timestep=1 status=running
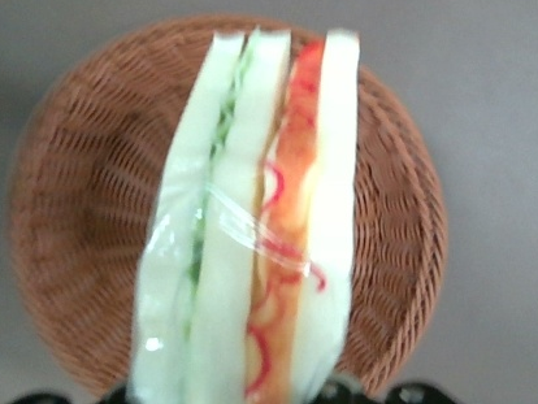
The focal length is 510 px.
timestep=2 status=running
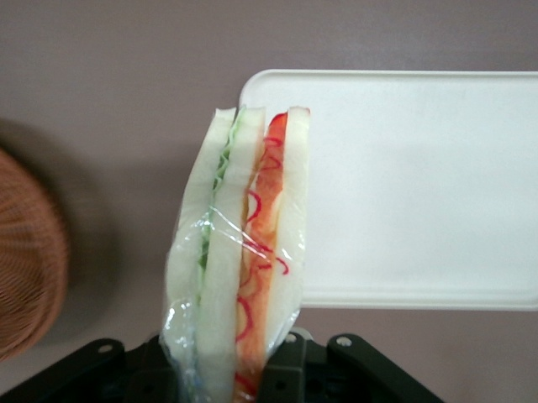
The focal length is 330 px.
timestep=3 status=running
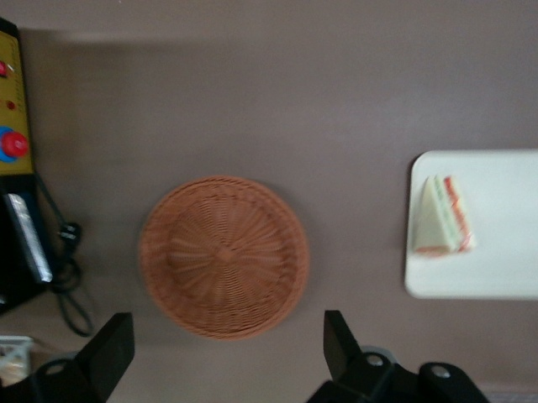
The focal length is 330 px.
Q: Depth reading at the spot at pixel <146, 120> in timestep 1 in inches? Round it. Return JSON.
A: {"result_in": 14}
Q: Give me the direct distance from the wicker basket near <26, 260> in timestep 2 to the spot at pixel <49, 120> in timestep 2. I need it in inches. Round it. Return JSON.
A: {"result_in": 7}
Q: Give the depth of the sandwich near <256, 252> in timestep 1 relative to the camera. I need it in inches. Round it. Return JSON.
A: {"result_in": 4}
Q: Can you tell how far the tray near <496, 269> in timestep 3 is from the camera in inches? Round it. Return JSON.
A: {"result_in": 23}
